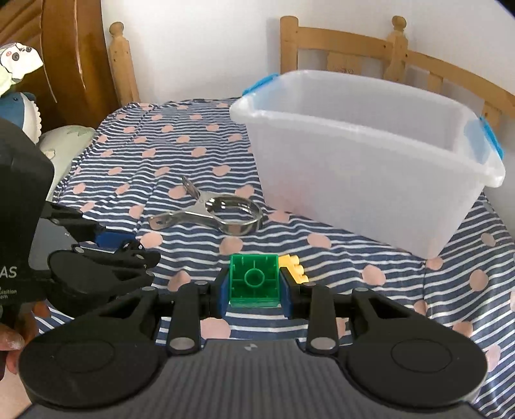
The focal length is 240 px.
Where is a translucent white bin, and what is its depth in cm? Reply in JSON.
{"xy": [392, 163], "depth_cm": 16.2}
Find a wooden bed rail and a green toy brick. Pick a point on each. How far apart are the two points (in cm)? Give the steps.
Wooden bed rail: pixel (346, 48), depth ≈ 44.3 cm
Green toy brick: pixel (253, 274), depth ≈ 12.8 cm
Offset across the image ≈ 48.3 cm
Depth offset = 44.3 - 12.8 = 31.5 cm
Distance = √(offset across the image² + depth offset²) = √(48.3² + 31.5²) = 57.7 cm
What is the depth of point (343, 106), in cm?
29.9
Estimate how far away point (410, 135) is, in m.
0.266
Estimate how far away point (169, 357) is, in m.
0.051
